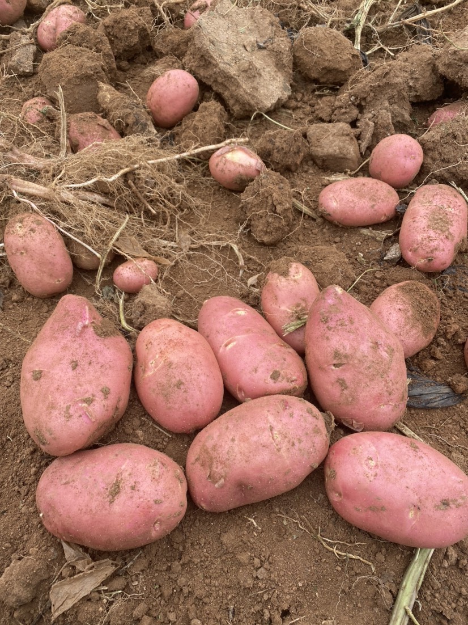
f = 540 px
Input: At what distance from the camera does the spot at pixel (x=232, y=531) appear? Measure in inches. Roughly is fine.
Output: Close to 15 inches.
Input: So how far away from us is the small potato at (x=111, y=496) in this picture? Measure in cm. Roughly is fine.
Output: The camera is 36 centimeters from the small potato at (x=111, y=496).
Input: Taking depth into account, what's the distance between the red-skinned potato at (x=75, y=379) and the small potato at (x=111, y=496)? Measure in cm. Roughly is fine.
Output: 9 centimeters
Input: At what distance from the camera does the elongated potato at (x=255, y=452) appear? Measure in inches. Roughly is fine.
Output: 15 inches.
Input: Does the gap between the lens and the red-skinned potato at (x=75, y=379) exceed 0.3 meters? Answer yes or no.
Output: Yes.
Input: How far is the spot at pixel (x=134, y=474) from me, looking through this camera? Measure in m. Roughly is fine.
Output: Maybe 0.37 meters.
